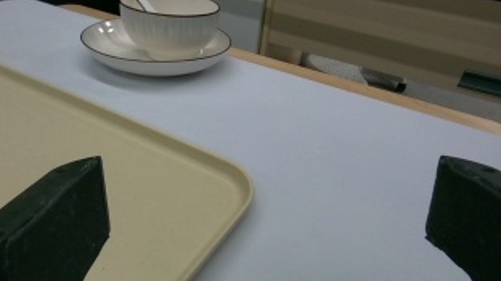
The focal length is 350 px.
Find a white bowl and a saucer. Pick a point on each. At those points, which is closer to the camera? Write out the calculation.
White bowl: pixel (172, 31), depth ~ 37.2 cm
Saucer: pixel (106, 39), depth ~ 44.6 cm
Compare the depths: 37.2 < 44.6
Answer: white bowl
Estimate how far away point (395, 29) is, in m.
1.25
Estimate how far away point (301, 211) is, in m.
0.24
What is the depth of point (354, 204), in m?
0.25
